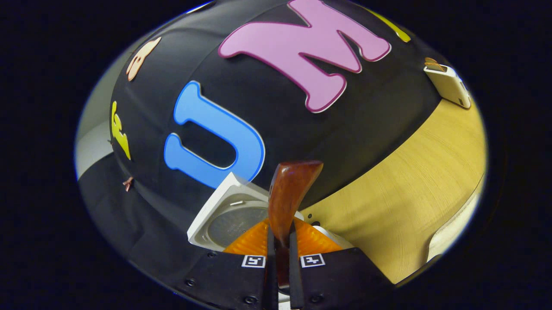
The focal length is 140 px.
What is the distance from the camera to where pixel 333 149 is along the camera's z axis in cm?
31.9

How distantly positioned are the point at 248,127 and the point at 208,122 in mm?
89

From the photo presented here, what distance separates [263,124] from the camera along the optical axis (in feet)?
0.890

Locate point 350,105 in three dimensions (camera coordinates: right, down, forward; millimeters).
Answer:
(177, -144, 275)

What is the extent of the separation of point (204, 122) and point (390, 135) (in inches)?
20.13

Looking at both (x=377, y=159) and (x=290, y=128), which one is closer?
(x=290, y=128)

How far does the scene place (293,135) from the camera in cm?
28.7

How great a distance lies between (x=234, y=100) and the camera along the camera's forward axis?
24.3 centimetres

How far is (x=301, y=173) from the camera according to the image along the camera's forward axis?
0.083 m

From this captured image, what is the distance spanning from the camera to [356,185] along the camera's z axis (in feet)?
1.434

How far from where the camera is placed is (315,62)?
20.7 cm

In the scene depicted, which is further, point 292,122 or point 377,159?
point 377,159

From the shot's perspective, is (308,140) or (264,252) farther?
(308,140)

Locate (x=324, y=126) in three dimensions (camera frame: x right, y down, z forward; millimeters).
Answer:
(106, -80, 285)

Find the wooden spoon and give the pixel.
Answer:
[290,196]

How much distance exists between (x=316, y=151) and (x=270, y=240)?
25.7 centimetres

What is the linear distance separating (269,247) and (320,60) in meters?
0.338

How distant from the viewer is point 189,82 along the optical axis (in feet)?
0.679
